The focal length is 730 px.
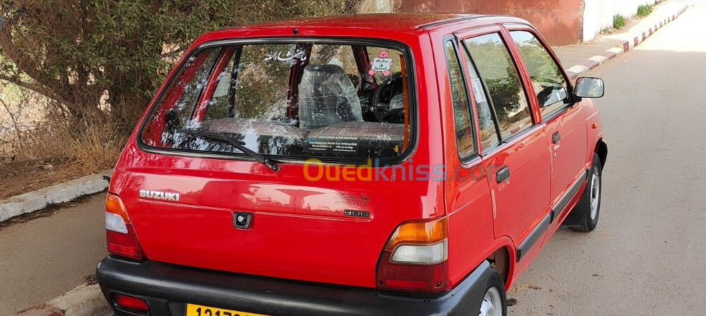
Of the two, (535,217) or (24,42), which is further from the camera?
(24,42)

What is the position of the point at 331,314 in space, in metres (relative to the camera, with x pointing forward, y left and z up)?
(2.53, 0.07, -0.55)

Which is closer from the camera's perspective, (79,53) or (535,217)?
(535,217)

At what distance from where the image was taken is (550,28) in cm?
1694

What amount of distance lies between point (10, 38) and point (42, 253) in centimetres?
215

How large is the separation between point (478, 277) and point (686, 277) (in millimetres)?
2029

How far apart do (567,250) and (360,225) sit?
2.53 m

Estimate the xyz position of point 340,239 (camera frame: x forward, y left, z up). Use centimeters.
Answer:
(254, 4, -29)

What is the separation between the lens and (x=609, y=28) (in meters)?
21.0

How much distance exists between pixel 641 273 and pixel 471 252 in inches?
77.8

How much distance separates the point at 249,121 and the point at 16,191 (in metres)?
3.06

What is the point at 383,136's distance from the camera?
2.80m

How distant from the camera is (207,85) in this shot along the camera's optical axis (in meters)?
3.24

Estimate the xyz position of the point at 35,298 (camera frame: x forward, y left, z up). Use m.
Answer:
(3.78, 1.59, -0.71)

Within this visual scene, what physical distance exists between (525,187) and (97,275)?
1.87 m

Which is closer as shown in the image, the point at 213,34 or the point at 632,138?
the point at 213,34

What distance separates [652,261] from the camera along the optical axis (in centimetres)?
436

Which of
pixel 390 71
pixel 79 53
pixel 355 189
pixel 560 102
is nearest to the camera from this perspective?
pixel 355 189

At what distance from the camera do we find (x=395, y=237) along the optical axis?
8.17ft

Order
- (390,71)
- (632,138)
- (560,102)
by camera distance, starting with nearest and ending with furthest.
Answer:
(390,71)
(560,102)
(632,138)

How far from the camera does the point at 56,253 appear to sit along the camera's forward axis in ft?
14.5

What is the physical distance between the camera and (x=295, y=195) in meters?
2.59

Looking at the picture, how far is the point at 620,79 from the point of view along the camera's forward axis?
12363mm
